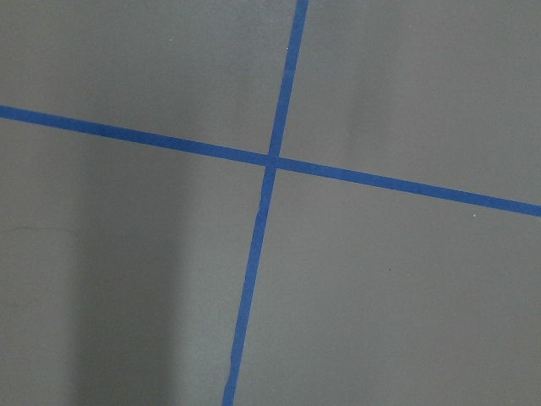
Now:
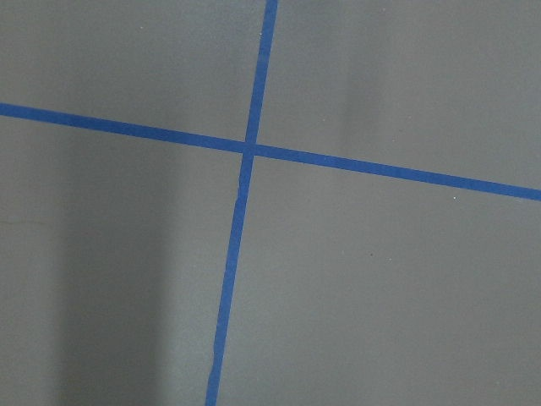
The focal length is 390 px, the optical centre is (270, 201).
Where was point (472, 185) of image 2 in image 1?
[493, 203]
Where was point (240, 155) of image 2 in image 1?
[263, 167]
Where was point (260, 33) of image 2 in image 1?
[286, 47]
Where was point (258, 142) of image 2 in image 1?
[281, 155]
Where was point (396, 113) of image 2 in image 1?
[419, 130]
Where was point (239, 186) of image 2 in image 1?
[261, 198]
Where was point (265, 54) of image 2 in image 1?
[291, 68]
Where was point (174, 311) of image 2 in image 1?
[193, 320]
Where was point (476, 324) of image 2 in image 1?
[492, 342]
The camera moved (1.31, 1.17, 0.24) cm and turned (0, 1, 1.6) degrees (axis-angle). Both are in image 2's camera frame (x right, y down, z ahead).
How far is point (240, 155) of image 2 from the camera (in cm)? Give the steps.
In image 1: (263, 167)
Lens distortion: small
Without the rotation = (263, 167) rotated by (0, -1, -1.6) degrees = (255, 167)
Disparity in x = 255 - 240 = 15 px
Pixels from centre = 255 - 270 = -15 px
Depth = (focal length * move right - pixels from centre * move ahead) / disparity = (390 * 1.31 - (-15) * 0.24) / 15 = (510.9 - (-3.6)) / 15 = 514.5 / 15 = 34.3 cm
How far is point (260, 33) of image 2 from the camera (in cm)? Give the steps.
In image 1: (286, 47)
Lens distortion: small
Without the rotation = (286, 47) rotated by (0, -1, -1.6) degrees = (275, 47)
Disparity in x = 275 - 260 = 15 px
Pixels from centre = 275 - 270 = 5 px
Depth = (focal length * move right - pixels from centre * move ahead) / disparity = (390 * 1.31 - 5 * 0.24) / 15 = (510.9 - 1.2) / 15 = 509.7 / 15 = 34.0 cm
